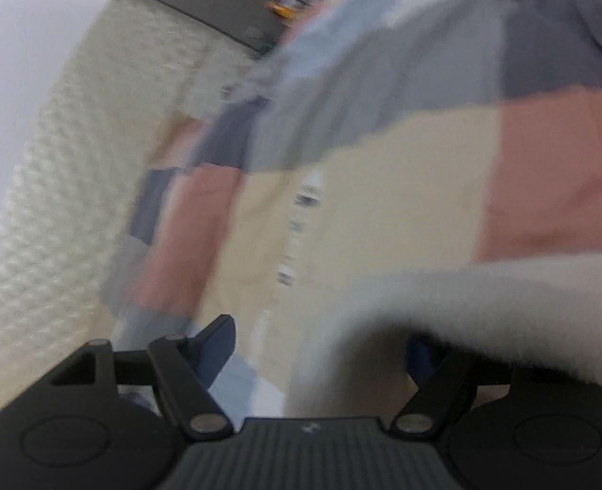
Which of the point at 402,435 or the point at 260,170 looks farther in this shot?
the point at 260,170

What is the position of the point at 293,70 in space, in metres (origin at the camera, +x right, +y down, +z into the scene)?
(-0.014, -0.279, 0.516)

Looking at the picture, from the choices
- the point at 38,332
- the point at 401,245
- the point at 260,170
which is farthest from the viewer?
the point at 38,332

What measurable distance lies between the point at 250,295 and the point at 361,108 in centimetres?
24.4

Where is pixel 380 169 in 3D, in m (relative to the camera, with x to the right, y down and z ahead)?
(0.064, -0.060, 0.272)

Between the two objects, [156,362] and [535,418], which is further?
[156,362]

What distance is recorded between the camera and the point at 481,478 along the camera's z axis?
0.040m

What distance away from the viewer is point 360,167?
0.297m

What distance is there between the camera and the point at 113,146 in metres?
0.790

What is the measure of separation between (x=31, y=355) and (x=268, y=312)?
2.694 ft

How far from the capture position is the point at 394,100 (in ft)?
0.913

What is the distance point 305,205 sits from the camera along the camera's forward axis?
1.193 ft

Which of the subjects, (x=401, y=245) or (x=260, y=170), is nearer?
(x=401, y=245)

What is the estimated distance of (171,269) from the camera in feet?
1.743

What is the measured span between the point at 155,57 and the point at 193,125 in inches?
9.87

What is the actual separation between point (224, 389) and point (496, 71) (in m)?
0.412

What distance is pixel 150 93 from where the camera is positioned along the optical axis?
32.19 inches

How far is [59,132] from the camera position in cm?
72.6

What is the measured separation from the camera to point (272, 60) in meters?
0.610

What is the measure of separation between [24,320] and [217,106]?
0.791 metres

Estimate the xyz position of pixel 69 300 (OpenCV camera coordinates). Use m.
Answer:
(-0.598, 0.147, 0.761)

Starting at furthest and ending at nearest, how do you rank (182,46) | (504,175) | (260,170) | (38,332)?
(182,46), (38,332), (260,170), (504,175)

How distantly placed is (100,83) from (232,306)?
2.442 ft
